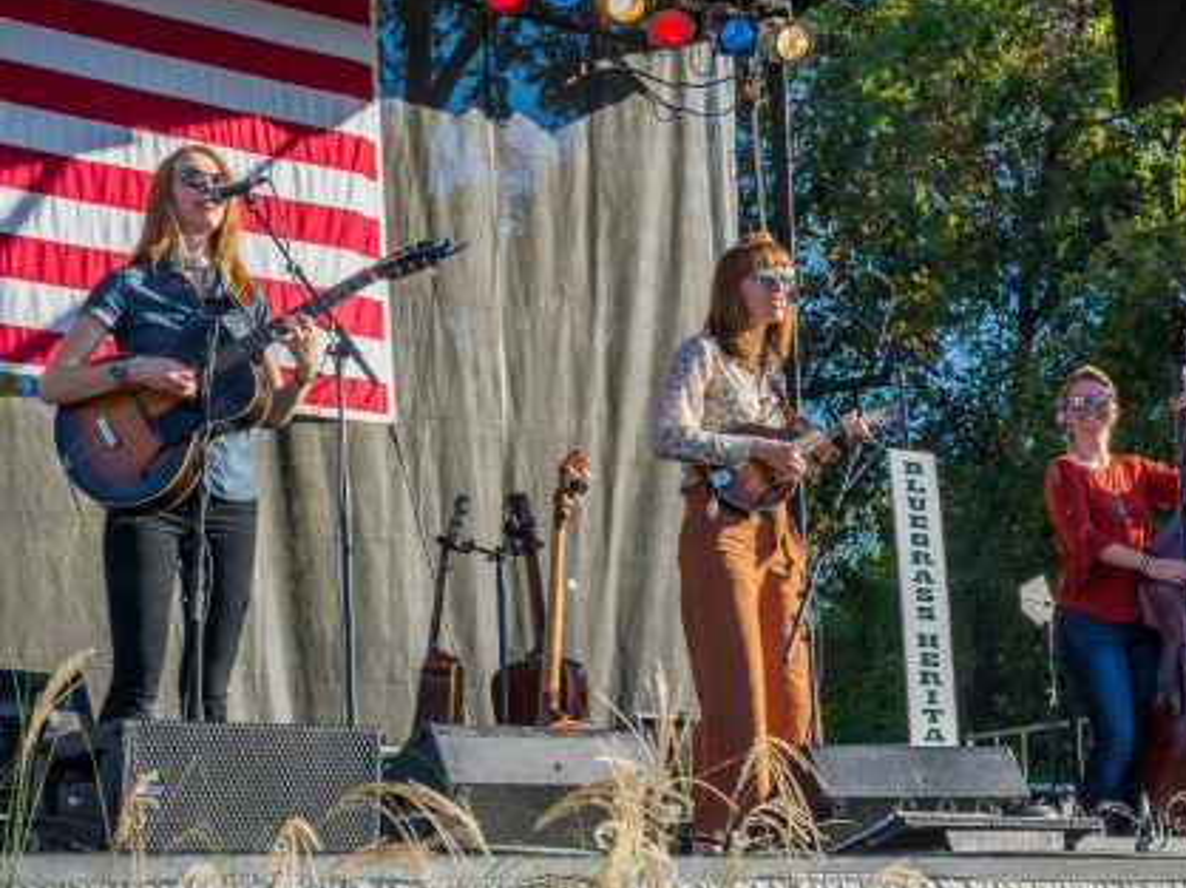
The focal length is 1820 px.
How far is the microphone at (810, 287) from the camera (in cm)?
487.7
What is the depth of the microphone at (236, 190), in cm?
440.2
